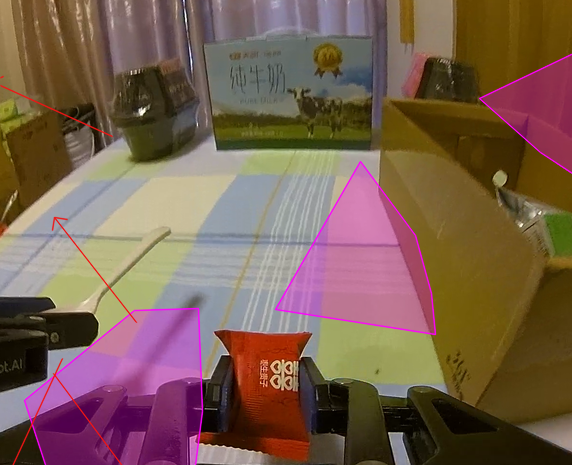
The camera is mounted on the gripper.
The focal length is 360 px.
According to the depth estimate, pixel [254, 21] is 53.5 in from the camera.
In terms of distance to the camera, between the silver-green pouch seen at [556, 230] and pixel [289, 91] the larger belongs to pixel [289, 91].
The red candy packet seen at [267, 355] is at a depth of 5.2 in.
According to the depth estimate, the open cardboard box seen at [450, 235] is 8.5 in from the camera.
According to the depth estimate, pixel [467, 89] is 19.1 in from the camera.
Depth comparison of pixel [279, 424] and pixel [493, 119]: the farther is pixel [493, 119].
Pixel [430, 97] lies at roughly 20.2 in from the camera.
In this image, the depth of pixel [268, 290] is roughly 12.4 in.
